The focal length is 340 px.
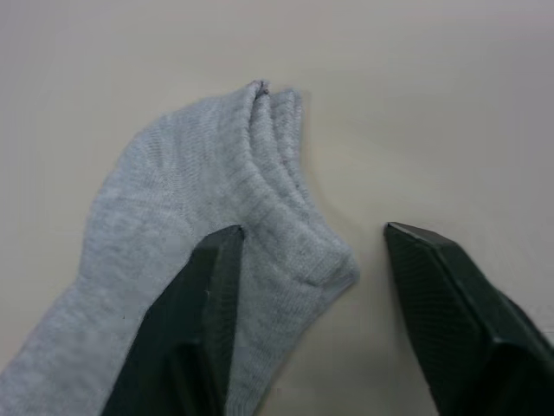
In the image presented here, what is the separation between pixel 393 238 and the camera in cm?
8.9

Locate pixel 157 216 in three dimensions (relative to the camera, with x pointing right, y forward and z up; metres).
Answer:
(-0.038, 0.108, -0.003)

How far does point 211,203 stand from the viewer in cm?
10.4

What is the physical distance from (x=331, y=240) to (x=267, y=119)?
43 millimetres

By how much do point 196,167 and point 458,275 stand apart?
80 millimetres

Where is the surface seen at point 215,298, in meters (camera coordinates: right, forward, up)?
(-0.012, 0.070, -0.018)

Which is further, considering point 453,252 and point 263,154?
point 263,154

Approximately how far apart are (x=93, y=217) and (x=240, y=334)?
64 millimetres

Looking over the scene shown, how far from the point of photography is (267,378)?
0.288 ft

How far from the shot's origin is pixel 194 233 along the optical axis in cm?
10.4

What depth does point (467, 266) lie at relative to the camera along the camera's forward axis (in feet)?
0.23

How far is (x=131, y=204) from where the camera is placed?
11.1 centimetres

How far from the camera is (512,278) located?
86 millimetres

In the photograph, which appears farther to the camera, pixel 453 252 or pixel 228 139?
pixel 228 139

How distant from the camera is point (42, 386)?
9.7 cm

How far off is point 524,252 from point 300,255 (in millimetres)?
58

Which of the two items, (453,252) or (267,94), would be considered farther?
(267,94)

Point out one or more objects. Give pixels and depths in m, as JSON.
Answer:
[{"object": "socks", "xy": [156, 230], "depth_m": 0.107}]
